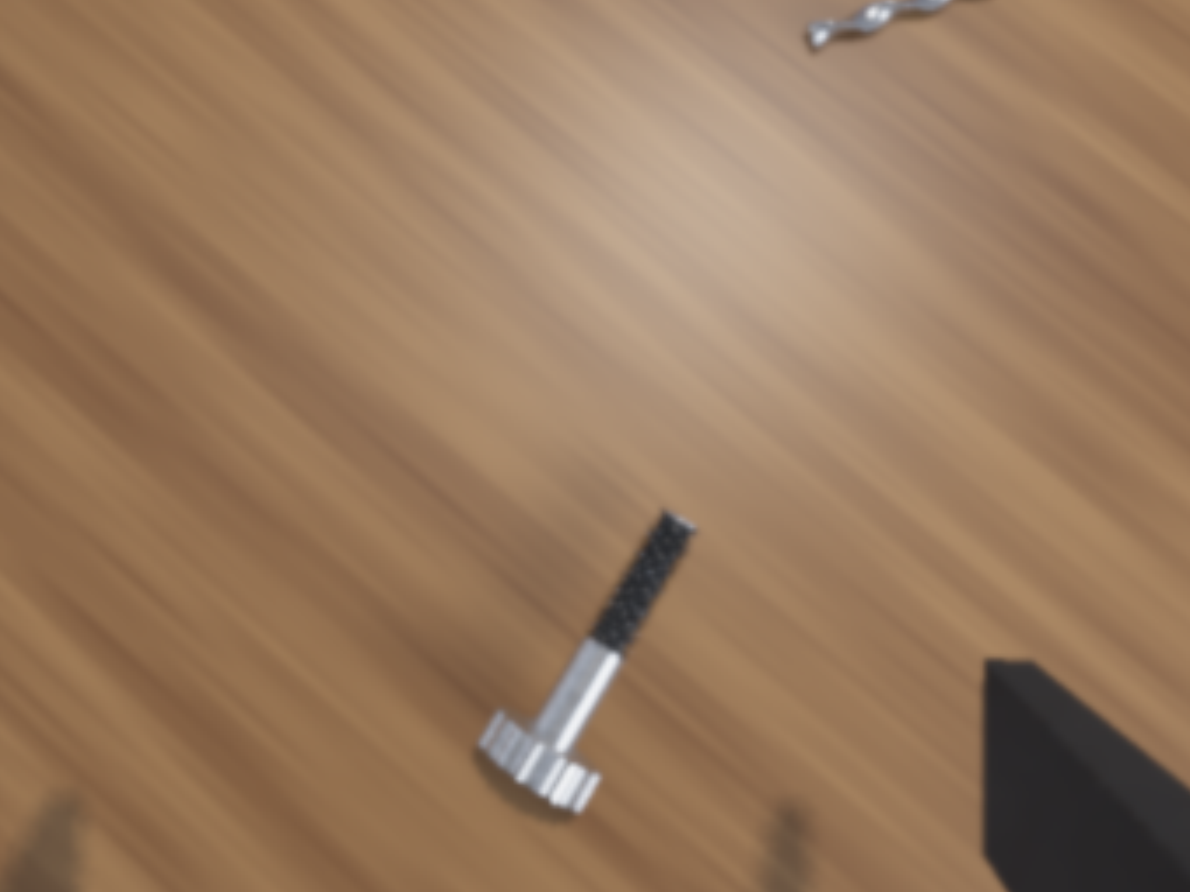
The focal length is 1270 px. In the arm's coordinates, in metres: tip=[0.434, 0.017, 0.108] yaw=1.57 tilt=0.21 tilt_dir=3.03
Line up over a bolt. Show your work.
Bolt: at (586, 680)
Going straight down, the gripper lands at: (516, 668)
Gap right in the image ≈ 0.012 m
Gap up in the image ≈ -0.001 m
Image right, in the arm's axes = (cos(yaw), sin(yaw)) = (cos(1.57), sin(1.57)) = (0.001, 1.000)
Image up, in the arm's axes = (-sin(yaw), cos(yaw)) = (-1.000, 0.001)
Move = gap right × image right + gap up × image up = 0.012 × (0.001, 1.000) + (-0.001) × (-1.000, 0.001) = (0.001, 0.012) m
New position = tip + move = (0.434, 0.017) + (0.001, 0.012) = (0.435, 0.029) m
Distance to move = √(0.001² + 0.012²) = 0.012 m
Lined up before moving (within 0.02 m)? 0.012 < 0.02, so yes
